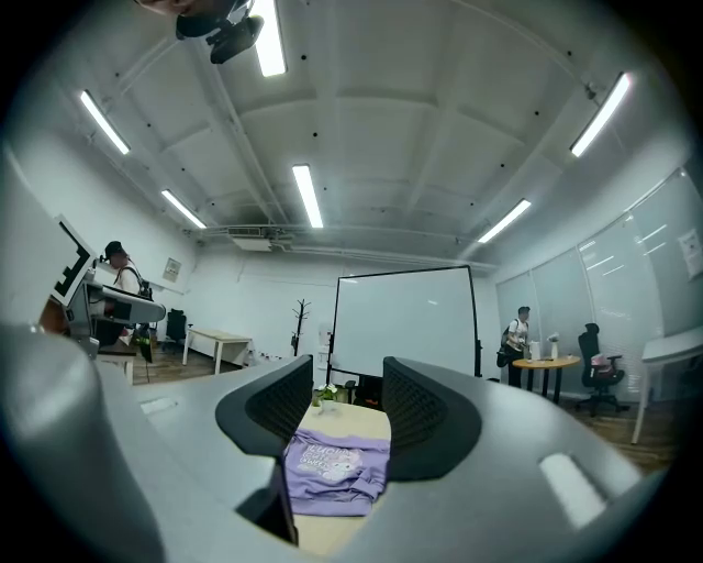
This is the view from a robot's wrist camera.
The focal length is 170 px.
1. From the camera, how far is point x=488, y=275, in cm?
355.7 cm
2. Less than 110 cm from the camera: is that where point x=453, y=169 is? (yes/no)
no
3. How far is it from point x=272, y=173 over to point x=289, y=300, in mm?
2560 mm
